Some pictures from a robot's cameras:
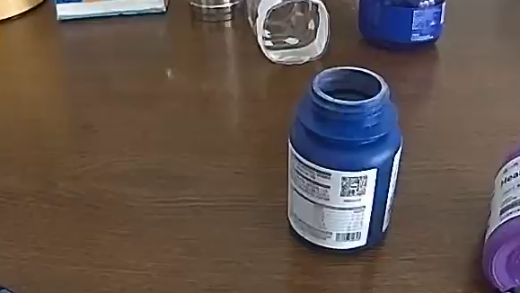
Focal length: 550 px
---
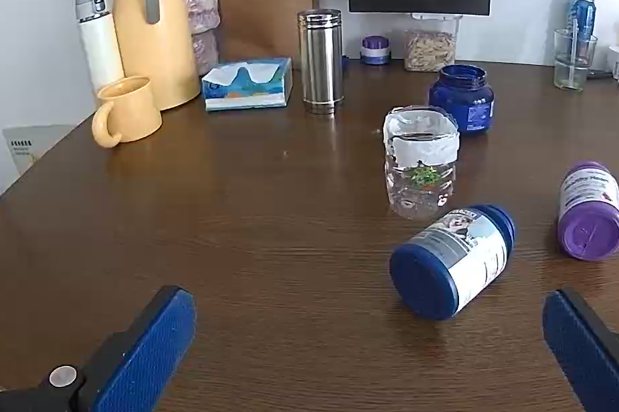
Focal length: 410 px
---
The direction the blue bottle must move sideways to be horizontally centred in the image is left.
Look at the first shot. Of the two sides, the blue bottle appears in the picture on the right.
